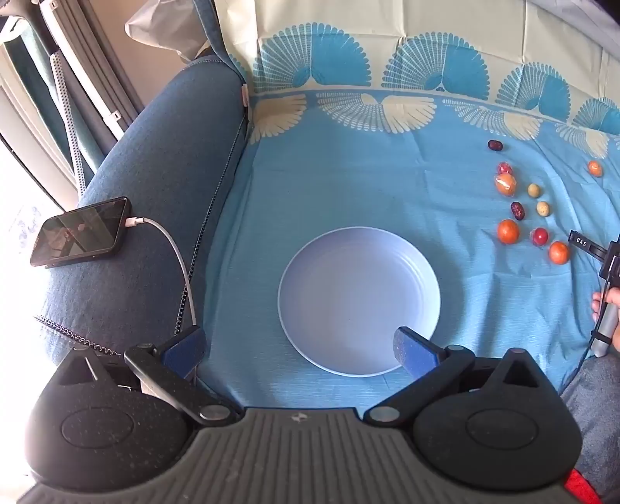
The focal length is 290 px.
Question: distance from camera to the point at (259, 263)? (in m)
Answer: The depth is 0.394 m.

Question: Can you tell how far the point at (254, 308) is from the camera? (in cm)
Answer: Approximately 35.8 cm.

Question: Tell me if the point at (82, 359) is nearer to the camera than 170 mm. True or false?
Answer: True.

